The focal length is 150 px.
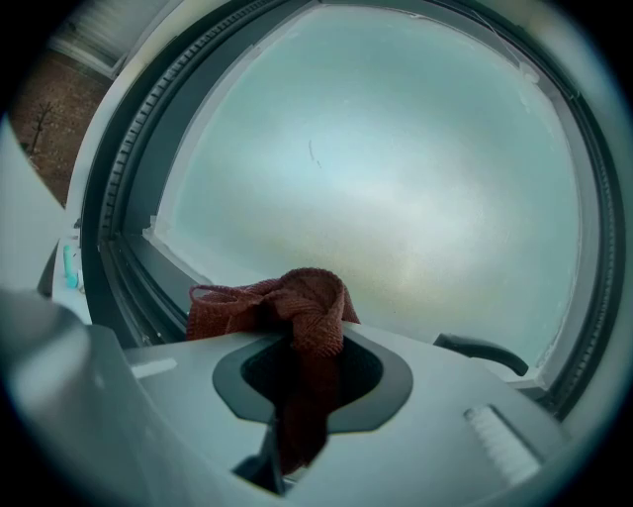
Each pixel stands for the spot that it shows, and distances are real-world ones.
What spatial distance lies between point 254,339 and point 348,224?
0.330 ft

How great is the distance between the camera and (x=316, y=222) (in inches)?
4.73

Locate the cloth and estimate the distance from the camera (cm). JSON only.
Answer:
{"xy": [296, 311], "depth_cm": 7.8}

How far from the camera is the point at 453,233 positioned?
0.326 ft

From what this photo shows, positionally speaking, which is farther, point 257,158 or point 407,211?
point 257,158

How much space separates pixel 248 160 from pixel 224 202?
1.97 inches

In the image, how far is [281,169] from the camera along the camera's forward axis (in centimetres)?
12.6

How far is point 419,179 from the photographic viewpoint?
4.10 inches

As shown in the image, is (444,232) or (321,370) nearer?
(321,370)

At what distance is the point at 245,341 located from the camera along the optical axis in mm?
66

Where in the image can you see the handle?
(484,352)

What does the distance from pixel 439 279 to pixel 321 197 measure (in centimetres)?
12.0

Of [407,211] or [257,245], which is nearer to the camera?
[407,211]

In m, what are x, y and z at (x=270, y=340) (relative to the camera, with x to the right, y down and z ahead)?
(-0.024, 0.048, 0.069)

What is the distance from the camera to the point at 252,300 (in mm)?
87

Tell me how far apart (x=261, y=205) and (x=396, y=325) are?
0.16 m

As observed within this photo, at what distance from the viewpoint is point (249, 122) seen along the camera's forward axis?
13.4 cm

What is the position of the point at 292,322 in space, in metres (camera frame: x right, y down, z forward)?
(-0.014, 0.042, 0.079)

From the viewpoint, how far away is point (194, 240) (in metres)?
0.15
